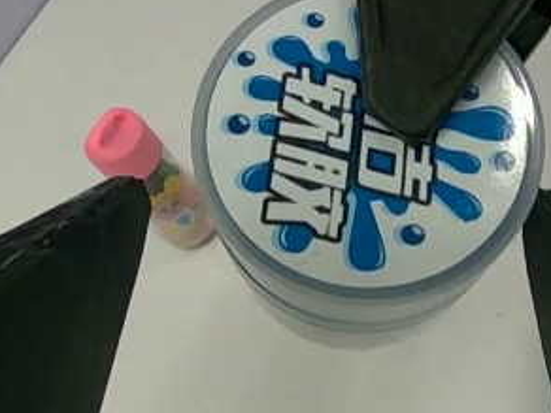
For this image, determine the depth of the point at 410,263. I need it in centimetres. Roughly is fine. Approximately 12 centimetres.
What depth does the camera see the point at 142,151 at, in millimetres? 481 millimetres or so.
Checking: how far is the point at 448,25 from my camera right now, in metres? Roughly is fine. It's roughly 0.13 metres from the lens.
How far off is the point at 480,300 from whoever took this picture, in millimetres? Somewhere near 467 millimetres.
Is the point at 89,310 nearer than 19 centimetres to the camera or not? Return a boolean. true
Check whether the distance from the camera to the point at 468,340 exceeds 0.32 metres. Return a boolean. true
